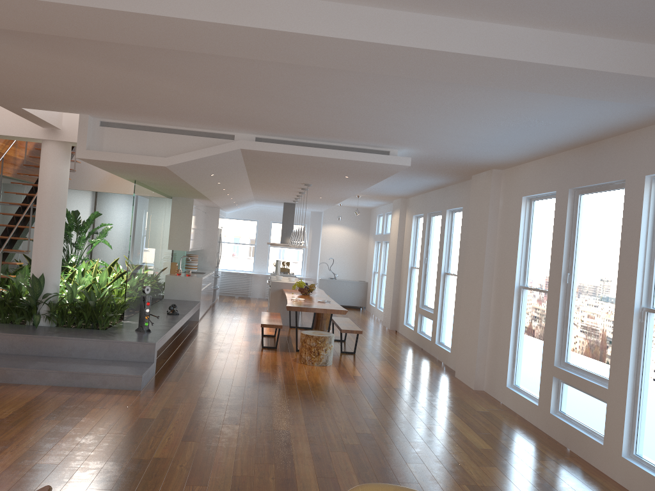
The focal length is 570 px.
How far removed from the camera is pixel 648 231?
4.27m

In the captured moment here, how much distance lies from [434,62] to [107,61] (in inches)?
86.0

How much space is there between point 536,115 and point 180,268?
8.92 meters

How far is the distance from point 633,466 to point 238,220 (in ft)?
42.0

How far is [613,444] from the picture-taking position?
4.38m

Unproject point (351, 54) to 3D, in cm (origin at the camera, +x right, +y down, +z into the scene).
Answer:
(13, -102, 302)

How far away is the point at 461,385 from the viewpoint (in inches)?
279

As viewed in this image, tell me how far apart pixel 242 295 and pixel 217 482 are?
12110 millimetres

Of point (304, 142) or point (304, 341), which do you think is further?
point (304, 341)

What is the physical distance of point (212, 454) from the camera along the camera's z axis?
4.16m

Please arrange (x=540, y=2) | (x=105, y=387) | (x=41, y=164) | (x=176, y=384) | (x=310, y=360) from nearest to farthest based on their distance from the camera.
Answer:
1. (x=540, y=2)
2. (x=105, y=387)
3. (x=176, y=384)
4. (x=41, y=164)
5. (x=310, y=360)

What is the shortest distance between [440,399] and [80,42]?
4.97m

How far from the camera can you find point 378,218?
14.6m

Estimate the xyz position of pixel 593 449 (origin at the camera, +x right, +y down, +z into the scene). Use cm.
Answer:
(217, 166, 463)

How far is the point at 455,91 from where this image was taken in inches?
149

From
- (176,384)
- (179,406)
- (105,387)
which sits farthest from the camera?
(176,384)

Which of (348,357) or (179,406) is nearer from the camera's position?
(179,406)

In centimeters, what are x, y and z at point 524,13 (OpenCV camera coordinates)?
(95, -112, 273)

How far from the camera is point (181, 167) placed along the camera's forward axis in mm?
6058

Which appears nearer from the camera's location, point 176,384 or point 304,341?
point 176,384

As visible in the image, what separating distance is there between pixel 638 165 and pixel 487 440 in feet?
8.62

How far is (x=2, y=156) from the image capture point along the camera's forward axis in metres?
8.54

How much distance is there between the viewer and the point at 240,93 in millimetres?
4324
